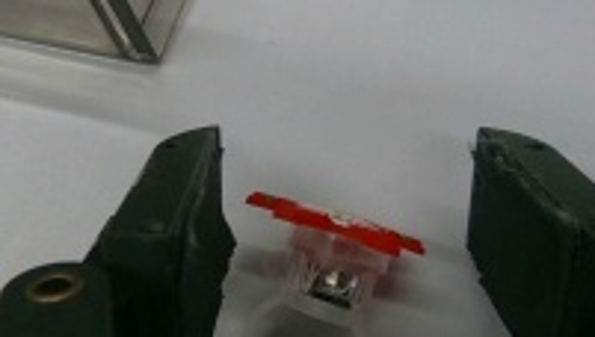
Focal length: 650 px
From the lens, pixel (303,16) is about 13.6 centimetres away.
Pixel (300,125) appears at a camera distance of 12.4 centimetres.
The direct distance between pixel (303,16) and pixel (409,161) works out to 4.0 centimetres.
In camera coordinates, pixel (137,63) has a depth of 13.4 centimetres.
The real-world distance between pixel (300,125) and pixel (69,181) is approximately 4.5 centimetres.
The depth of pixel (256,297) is 11.1 centimetres.
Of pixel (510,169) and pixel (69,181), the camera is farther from pixel (69,181).
